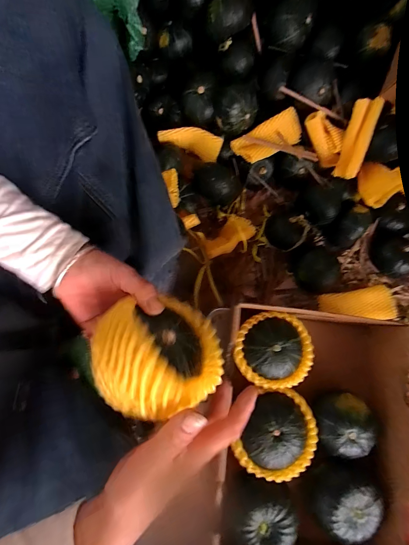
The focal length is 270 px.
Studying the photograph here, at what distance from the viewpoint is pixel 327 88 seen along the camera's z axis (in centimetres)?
51.1

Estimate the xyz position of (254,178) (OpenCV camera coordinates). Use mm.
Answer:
(105, -197, 565)

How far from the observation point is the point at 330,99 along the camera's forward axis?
527 mm

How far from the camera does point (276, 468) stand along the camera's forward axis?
37.4 cm

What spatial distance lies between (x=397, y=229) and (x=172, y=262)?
1.554ft

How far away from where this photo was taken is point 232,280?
22.52 inches

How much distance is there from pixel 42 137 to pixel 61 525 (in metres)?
0.352

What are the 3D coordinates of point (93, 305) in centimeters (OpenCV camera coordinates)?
(-11.6, 3.5, 28.3)

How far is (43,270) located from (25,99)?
16.9 centimetres

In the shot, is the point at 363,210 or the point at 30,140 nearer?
the point at 30,140

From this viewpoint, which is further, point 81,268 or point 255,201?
point 255,201

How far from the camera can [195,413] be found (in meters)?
0.203

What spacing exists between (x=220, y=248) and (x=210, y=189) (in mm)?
123

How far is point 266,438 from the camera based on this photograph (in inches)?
14.55

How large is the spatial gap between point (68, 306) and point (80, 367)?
15.0cm

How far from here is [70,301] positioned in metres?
0.284

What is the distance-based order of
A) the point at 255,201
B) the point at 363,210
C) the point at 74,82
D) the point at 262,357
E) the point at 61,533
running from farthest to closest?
the point at 255,201
the point at 363,210
the point at 262,357
the point at 74,82
the point at 61,533

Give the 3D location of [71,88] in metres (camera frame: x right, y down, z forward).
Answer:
(-0.135, -0.187, 0.274)

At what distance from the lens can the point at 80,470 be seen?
13.27 inches

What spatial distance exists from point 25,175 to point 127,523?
0.330 meters

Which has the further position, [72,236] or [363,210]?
[363,210]

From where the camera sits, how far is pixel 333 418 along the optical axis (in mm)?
387

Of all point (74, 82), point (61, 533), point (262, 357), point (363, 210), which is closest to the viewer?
point (61, 533)
